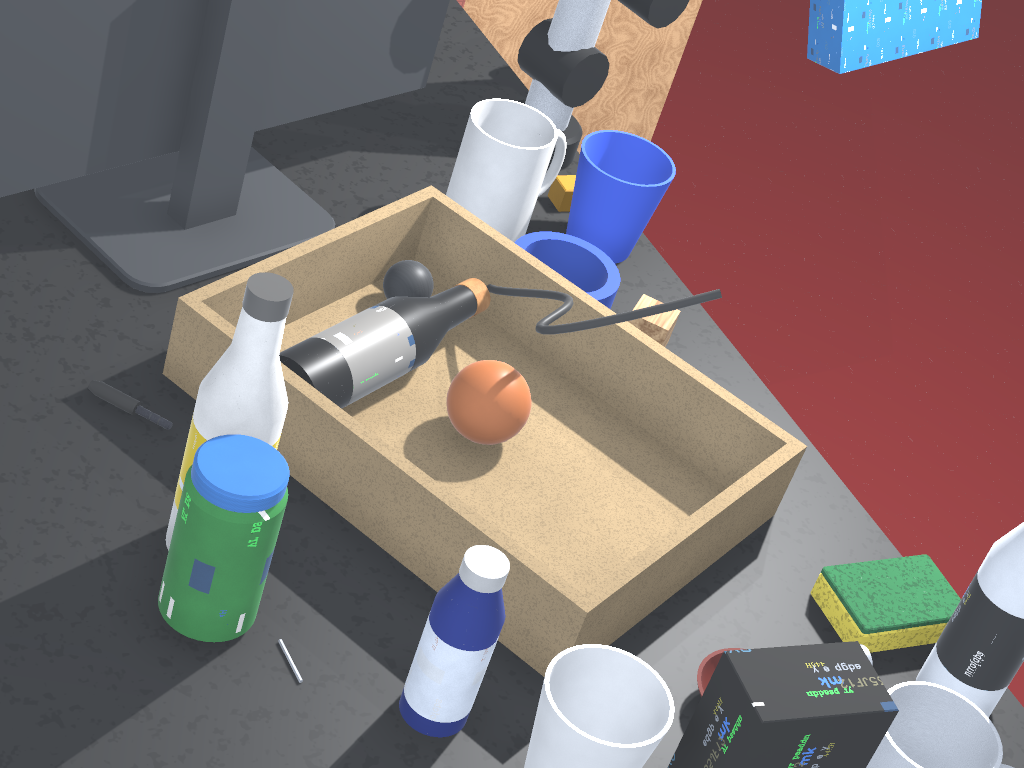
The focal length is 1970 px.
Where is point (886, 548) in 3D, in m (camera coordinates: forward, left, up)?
(1.594, -0.304, -0.133)

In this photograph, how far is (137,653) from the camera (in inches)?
50.99

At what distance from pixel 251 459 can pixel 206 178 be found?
0.438 meters

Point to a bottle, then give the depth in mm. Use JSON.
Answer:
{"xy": [456, 645], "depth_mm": 1256}

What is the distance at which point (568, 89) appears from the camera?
184.8 cm

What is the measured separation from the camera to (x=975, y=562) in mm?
2774

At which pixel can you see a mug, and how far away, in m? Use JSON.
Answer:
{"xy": [503, 168], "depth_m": 1.714}

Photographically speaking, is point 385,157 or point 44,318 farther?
point 385,157

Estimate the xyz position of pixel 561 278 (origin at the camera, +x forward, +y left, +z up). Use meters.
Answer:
(1.633, -0.041, 0.088)

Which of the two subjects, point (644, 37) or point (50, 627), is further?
point (644, 37)

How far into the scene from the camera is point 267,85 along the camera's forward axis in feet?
5.443

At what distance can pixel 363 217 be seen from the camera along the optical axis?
1624 millimetres

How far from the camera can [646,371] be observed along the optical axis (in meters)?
1.601

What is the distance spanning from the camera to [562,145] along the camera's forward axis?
178.9cm

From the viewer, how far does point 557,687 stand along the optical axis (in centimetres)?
126.4

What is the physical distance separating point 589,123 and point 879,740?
84.48 inches

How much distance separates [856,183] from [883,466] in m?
0.807

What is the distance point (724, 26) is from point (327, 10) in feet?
7.674

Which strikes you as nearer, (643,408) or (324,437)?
(324,437)
